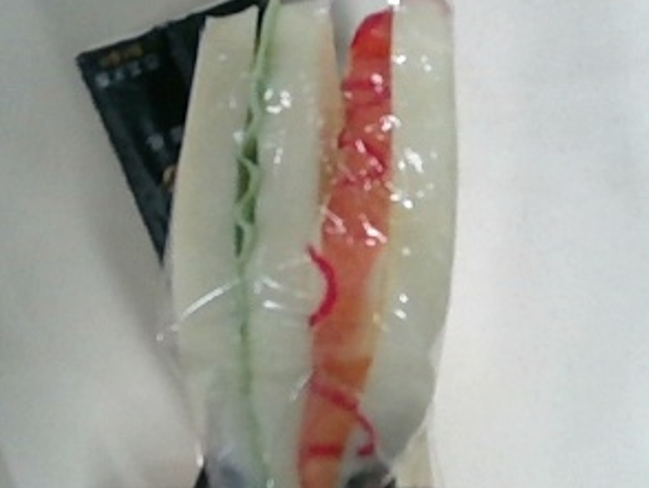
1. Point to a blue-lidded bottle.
Not visible.
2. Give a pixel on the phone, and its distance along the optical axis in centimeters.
Not visible.
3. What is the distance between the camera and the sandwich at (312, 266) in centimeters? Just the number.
14.3
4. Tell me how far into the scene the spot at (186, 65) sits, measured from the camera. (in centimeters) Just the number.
21.9
